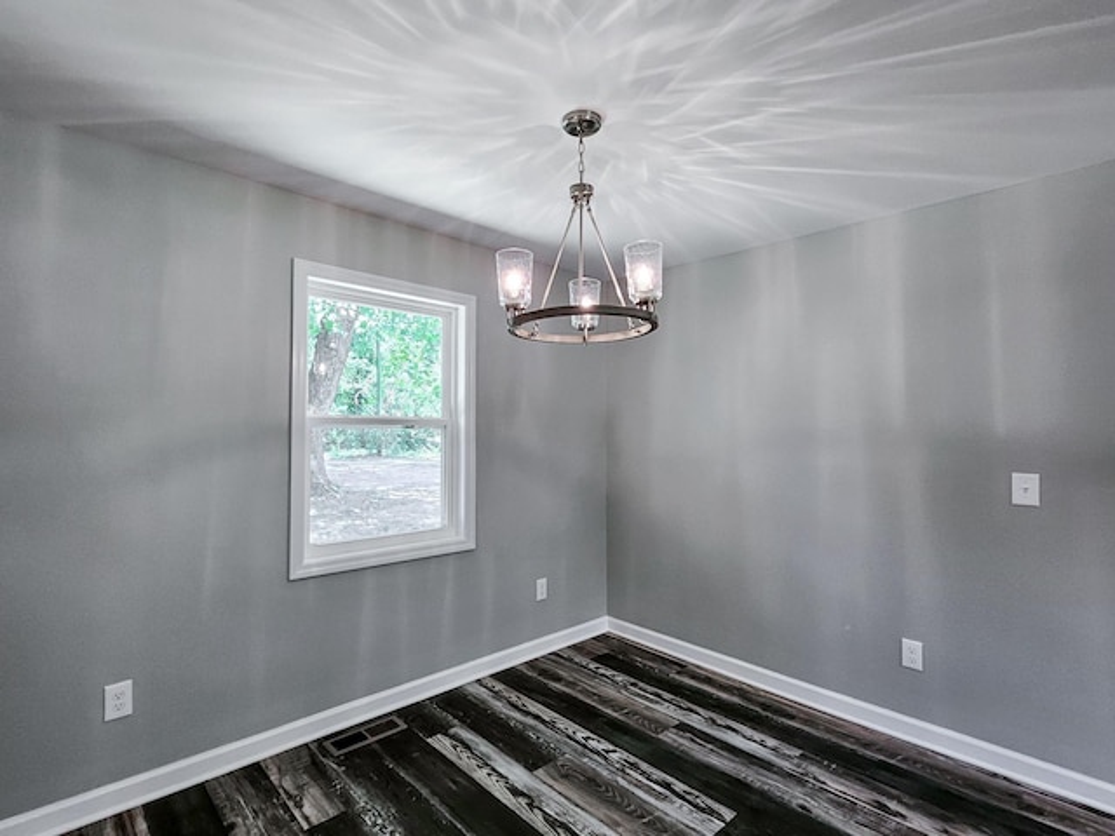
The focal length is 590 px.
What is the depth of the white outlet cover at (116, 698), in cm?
208.2
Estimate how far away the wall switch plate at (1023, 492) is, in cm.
231.4
